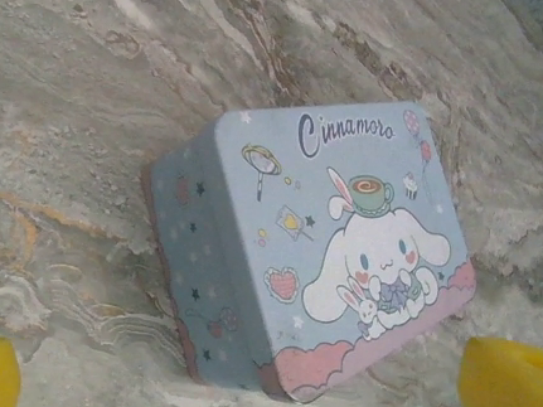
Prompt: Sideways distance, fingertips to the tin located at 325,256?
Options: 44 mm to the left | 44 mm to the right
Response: 44 mm to the right

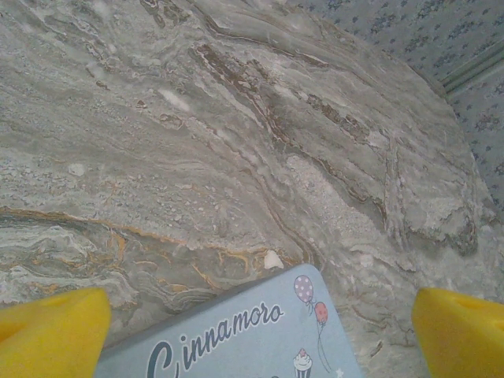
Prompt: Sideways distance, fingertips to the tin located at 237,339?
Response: 9 mm to the left

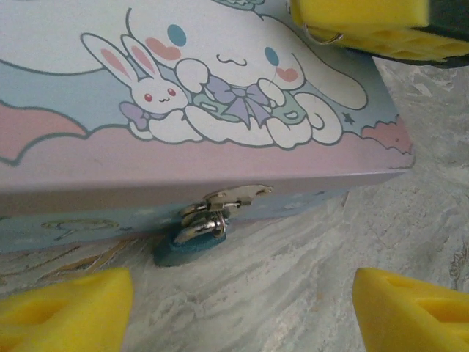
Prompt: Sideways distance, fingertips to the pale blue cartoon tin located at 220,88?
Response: 6 mm to the left

